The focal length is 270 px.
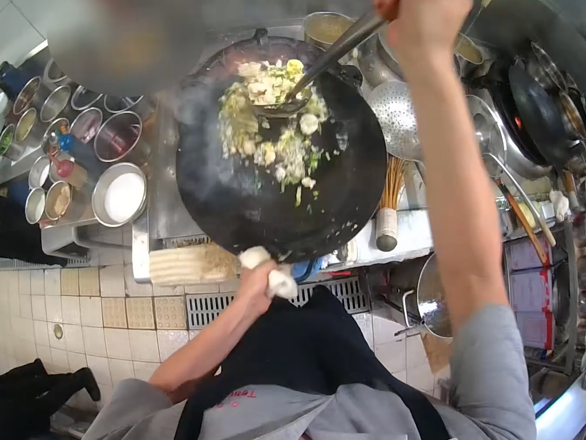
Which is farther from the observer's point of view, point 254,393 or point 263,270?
point 263,270

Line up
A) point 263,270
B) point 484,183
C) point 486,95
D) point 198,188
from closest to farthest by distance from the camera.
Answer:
point 484,183
point 263,270
point 198,188
point 486,95

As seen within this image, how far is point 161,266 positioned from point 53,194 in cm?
46.2

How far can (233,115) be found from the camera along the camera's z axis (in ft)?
1.913

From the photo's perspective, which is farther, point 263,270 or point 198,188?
point 198,188

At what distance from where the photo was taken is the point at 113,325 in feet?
4.114

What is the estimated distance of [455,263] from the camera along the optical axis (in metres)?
0.250

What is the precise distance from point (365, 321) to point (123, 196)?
1.251 metres

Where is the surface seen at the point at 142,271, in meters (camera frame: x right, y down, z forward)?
(-0.388, 0.136, 0.613)

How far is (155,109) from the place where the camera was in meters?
0.721

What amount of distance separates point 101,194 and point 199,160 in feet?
1.066

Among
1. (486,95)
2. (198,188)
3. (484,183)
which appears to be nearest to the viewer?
(484,183)

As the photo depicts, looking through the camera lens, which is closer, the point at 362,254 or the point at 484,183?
the point at 484,183

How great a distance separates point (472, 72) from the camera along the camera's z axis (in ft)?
2.559

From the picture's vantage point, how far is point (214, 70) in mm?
651

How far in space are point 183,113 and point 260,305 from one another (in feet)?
1.339

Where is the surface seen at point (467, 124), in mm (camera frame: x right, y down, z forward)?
(153, -82, 187)

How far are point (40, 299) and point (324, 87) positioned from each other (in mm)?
2196

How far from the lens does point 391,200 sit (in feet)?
2.060

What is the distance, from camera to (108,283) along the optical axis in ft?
4.362

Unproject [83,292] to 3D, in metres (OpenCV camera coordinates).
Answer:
(-1.341, 0.476, 1.312)

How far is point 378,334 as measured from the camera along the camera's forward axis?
1329 millimetres

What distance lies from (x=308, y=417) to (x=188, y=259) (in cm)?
53.3
